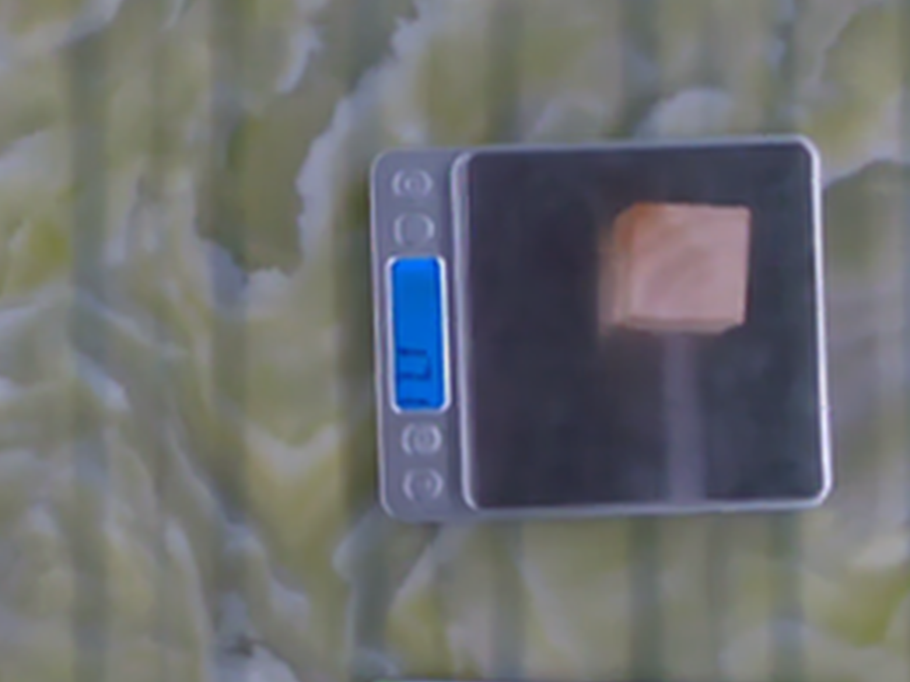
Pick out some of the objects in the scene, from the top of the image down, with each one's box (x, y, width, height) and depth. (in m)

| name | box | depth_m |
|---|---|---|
| digital kitchen scale | [371, 136, 459, 385] | 0.445 |
| wooden block | [602, 203, 150, 129] | 0.413 |

